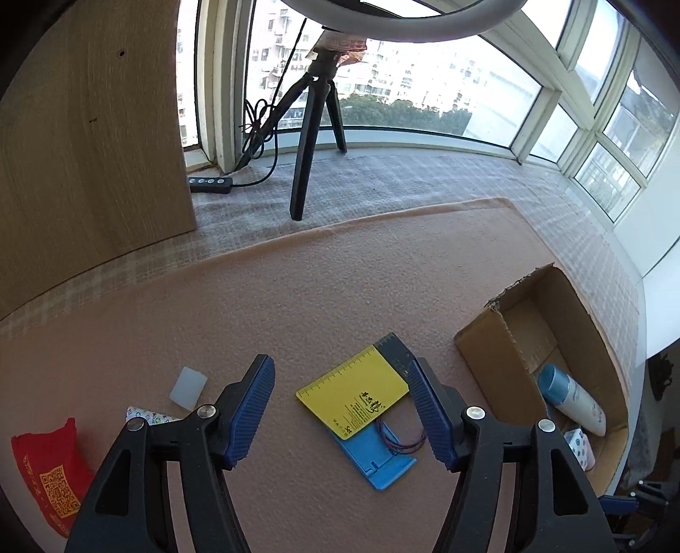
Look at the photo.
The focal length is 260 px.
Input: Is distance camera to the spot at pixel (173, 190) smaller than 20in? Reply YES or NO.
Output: YES
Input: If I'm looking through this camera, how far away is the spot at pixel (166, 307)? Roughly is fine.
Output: 21cm
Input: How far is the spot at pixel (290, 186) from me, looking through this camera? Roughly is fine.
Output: 35cm
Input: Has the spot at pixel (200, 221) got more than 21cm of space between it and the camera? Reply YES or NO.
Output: YES
